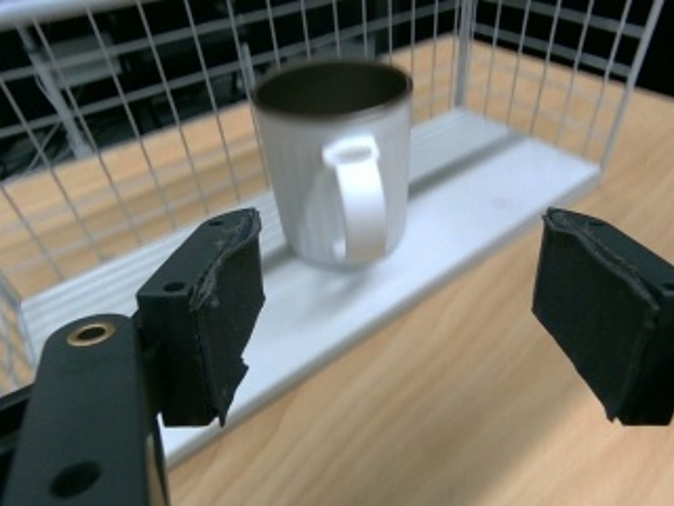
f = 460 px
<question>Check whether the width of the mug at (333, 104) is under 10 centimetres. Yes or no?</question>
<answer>yes</answer>
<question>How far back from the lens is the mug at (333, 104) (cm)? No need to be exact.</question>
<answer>~28 centimetres</answer>
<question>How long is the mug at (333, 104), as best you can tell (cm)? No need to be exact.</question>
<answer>~12 centimetres</answer>
